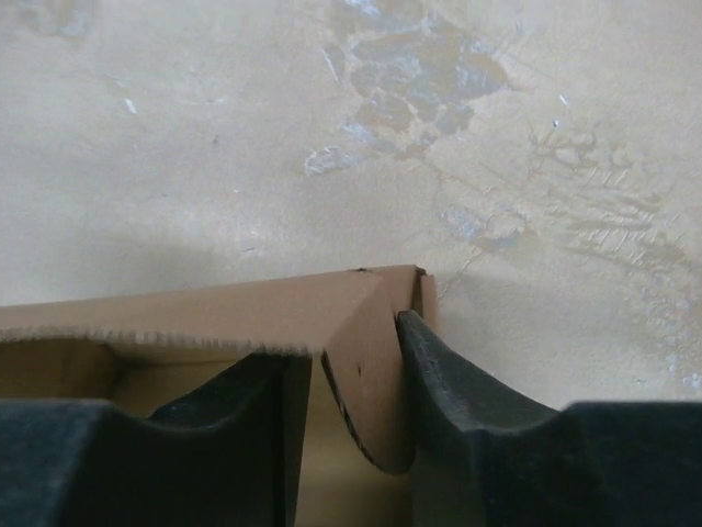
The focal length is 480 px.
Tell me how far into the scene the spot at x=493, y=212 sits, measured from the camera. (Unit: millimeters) 248 millimeters.
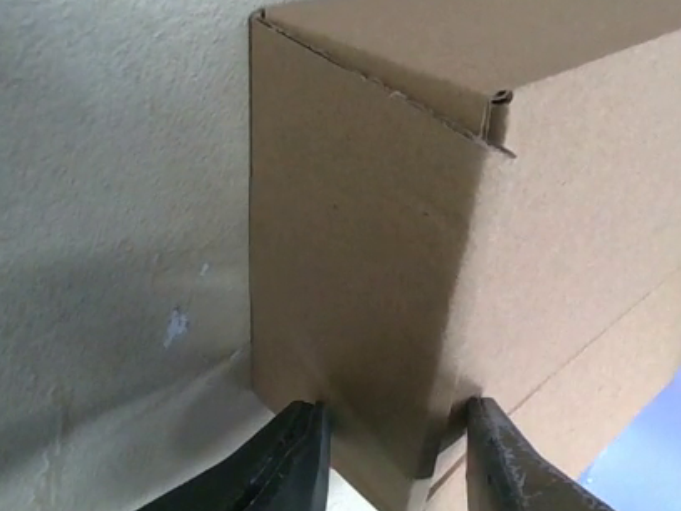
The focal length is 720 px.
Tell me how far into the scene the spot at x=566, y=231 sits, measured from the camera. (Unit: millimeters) 131 millimeters.
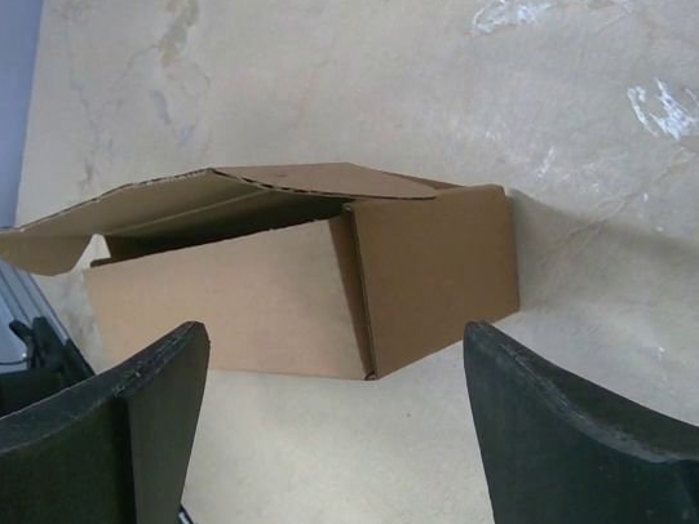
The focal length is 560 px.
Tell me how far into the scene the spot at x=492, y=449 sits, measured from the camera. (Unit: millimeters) 123 millimeters.
